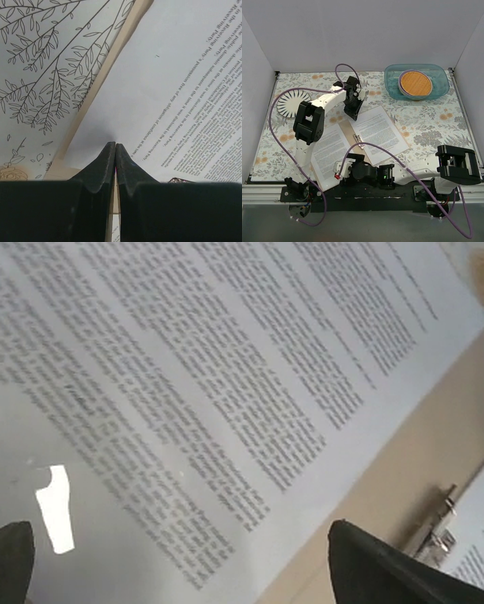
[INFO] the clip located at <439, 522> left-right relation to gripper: right
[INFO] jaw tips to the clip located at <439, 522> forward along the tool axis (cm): 8.1
